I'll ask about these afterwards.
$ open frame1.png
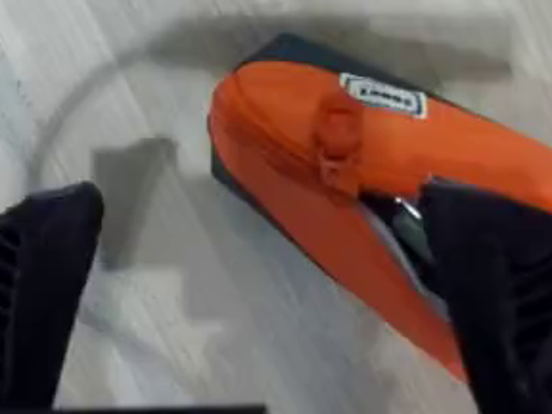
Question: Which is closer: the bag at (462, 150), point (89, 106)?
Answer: the bag at (462, 150)

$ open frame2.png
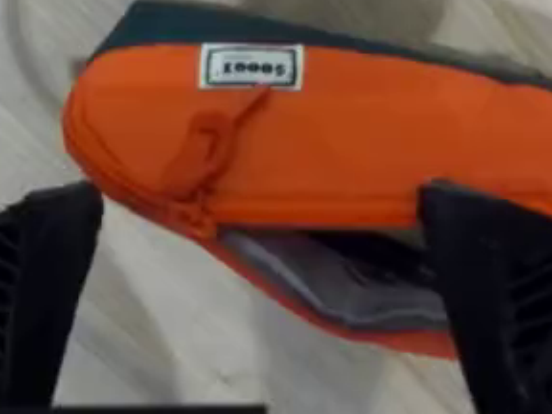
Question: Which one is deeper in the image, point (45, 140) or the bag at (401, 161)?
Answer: point (45, 140)

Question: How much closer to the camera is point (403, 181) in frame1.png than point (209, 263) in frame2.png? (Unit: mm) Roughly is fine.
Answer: 92 mm

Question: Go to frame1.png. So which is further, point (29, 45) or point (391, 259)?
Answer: point (29, 45)

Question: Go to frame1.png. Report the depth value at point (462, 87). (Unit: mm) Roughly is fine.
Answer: 334 mm

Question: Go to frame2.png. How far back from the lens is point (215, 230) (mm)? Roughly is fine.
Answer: 214 mm

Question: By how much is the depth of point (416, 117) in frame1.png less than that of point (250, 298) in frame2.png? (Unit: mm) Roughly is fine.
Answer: 68 mm

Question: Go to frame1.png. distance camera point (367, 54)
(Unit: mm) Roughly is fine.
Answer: 329 mm

